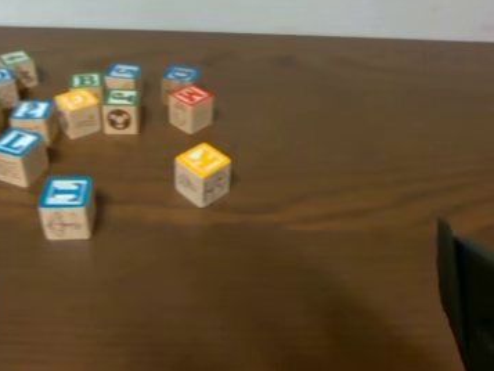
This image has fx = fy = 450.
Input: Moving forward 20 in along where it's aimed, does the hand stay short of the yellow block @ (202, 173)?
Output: no
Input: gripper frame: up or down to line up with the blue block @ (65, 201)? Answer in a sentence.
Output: To aim directly at the blue block @ (65, 201), the end effector must shift, in its own frame, down.
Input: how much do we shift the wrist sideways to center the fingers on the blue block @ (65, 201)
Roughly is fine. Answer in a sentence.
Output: The TCP must translate sideways to align with the blue block @ (65, 201), by 4 in to the left.
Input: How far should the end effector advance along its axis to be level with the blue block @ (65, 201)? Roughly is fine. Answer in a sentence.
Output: The fingertips would draw level with the blue block @ (65, 201) after a forward move of 7 in.
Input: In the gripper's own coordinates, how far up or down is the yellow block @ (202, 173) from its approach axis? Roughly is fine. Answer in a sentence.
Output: The TCP, moving up or down in gripper coordinates to center on the yellow block @ (202, 173), needs to go 4 in down.
